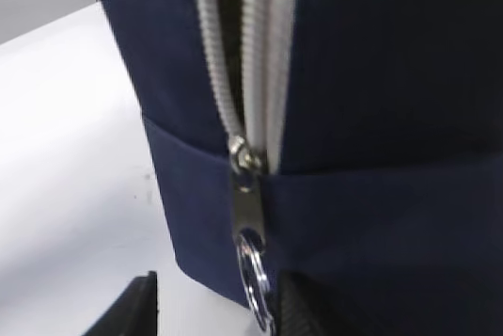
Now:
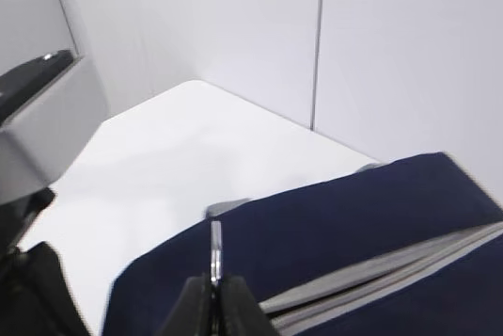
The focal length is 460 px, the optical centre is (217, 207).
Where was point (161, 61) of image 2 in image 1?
out of view
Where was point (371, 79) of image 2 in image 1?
out of view
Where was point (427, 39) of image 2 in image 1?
out of view
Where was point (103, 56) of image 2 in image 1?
out of view
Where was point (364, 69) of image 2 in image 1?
out of view
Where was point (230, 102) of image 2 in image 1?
out of view
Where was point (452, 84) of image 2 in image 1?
out of view
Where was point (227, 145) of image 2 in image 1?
out of view
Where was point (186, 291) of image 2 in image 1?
on the gripper
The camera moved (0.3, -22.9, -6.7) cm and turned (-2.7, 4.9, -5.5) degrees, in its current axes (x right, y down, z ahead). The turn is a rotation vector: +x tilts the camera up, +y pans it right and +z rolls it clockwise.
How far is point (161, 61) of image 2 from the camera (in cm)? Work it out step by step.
Same point in image 1: out of view, so can't triangulate
Depth ≈ 90.4 cm
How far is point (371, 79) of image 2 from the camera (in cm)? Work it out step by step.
Same point in image 1: out of view, so can't triangulate
Depth ≈ 54.5 cm
